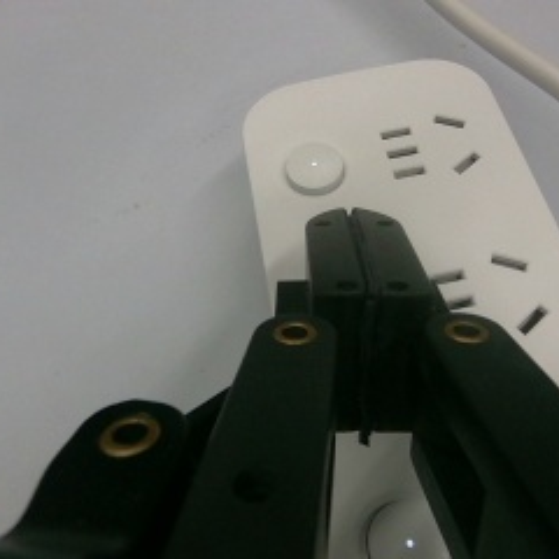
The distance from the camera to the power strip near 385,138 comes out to 14 cm.
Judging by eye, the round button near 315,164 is 13 cm from the camera.
